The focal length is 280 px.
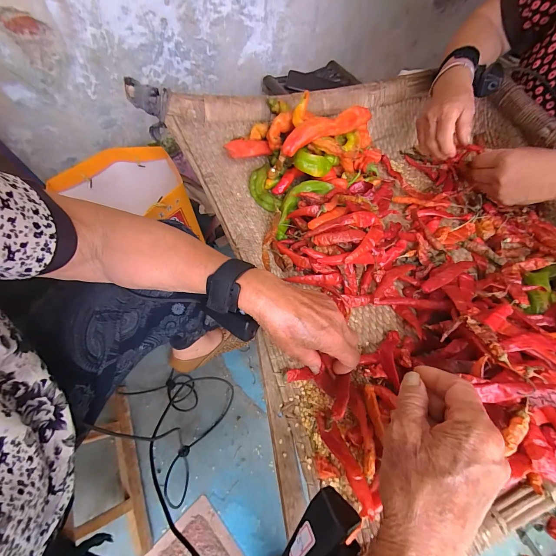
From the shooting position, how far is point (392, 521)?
15.6cm

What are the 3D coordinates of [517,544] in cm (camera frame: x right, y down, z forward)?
(48.9, 54.3, 57.0)

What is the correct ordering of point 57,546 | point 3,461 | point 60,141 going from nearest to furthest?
point 3,461, point 57,546, point 60,141

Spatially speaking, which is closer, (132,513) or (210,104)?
(210,104)

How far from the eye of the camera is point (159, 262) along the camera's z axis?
0.912 feet

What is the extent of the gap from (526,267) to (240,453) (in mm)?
650

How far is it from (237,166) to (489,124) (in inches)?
19.51

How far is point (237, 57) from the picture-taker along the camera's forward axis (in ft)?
2.531

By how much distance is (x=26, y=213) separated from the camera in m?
0.217

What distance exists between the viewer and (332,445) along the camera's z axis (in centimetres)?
28.6

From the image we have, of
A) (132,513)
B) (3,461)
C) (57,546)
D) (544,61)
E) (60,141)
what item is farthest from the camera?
(60,141)

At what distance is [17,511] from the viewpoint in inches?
8.32

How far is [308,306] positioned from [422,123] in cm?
35.6

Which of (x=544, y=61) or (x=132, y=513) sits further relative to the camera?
(x=132, y=513)

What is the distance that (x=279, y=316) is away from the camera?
0.876 feet

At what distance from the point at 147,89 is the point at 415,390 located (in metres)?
0.530

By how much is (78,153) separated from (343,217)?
2.292ft

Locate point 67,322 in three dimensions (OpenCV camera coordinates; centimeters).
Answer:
(-24.9, 5.3, 33.0)

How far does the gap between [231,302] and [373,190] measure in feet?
1.038

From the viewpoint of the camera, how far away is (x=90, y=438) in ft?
1.888

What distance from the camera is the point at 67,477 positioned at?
0.288 metres

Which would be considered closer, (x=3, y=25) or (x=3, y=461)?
(x=3, y=461)

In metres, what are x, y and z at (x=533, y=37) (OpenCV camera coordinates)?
(0.431, -0.405, 0.471)
